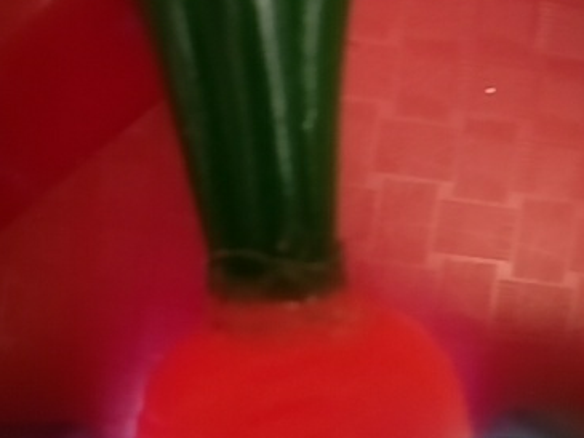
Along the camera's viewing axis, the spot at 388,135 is 0.09 m out.
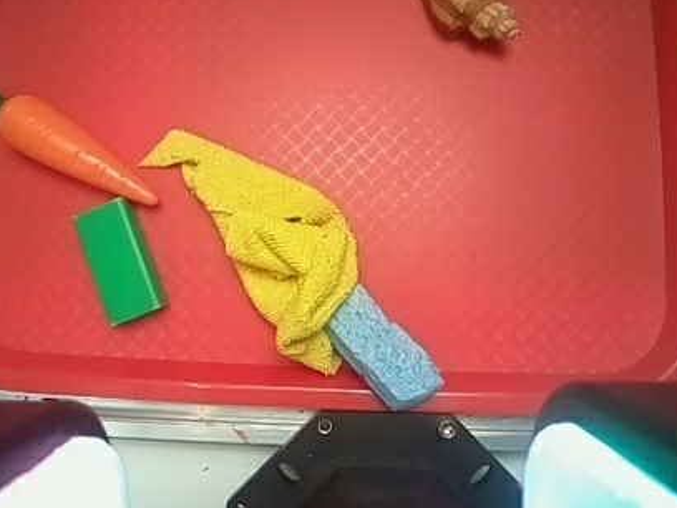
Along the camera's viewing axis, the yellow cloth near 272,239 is 0.25 m out.
